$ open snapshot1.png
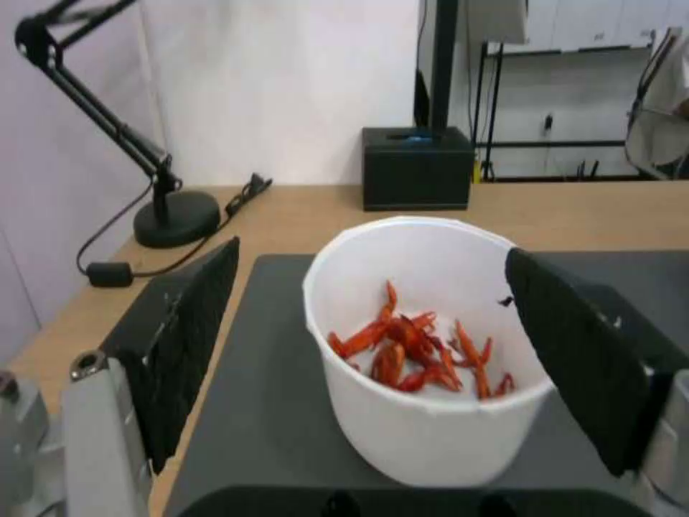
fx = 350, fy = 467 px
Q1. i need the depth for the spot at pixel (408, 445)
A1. 24.6 centimetres.

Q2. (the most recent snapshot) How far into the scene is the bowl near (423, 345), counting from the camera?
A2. 35.6 centimetres.

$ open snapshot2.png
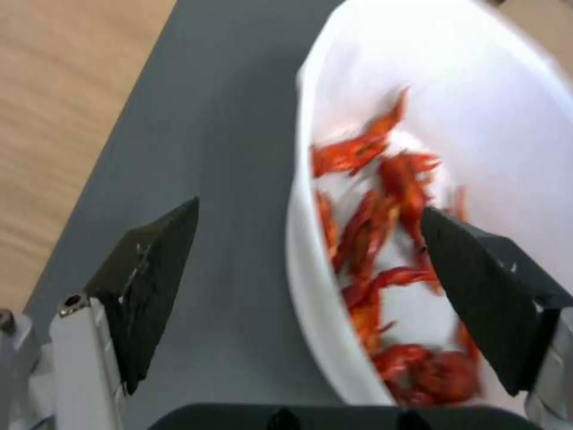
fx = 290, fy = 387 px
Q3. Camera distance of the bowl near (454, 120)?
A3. 23.4 centimetres.

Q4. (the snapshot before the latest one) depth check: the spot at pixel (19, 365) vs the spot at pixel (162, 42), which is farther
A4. The spot at pixel (162, 42).

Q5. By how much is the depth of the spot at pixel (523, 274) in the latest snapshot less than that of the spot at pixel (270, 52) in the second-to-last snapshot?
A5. 59.9 centimetres.

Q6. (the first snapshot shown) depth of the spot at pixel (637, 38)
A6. 248.6 centimetres.

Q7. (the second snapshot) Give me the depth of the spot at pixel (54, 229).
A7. 17.3 centimetres.

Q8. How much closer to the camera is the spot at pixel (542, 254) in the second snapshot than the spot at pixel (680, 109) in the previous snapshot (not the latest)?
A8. 144.0 centimetres.

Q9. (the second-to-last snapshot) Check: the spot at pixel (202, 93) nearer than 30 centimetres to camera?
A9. Nope.

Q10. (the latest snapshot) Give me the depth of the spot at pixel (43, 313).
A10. 15.9 centimetres.

